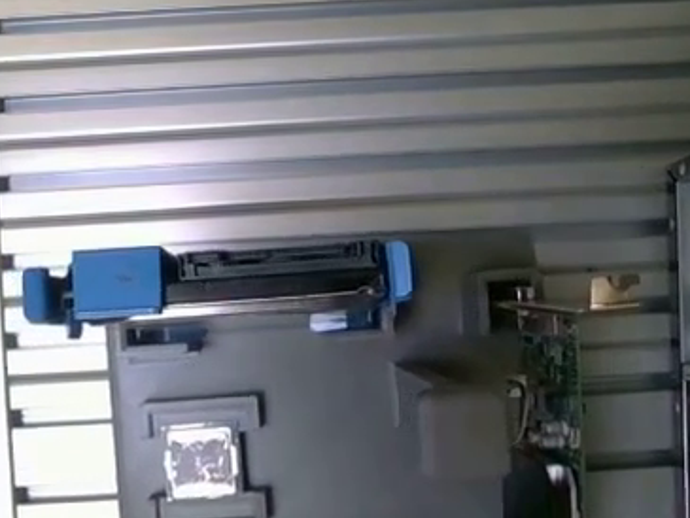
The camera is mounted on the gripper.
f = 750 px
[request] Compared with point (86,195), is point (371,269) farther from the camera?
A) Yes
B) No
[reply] B
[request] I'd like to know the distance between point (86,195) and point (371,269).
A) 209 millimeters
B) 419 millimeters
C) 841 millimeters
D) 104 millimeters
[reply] A
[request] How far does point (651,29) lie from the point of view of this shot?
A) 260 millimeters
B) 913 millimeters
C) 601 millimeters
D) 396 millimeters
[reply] D
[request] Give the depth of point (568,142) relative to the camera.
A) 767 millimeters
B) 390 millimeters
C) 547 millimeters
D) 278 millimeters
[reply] B
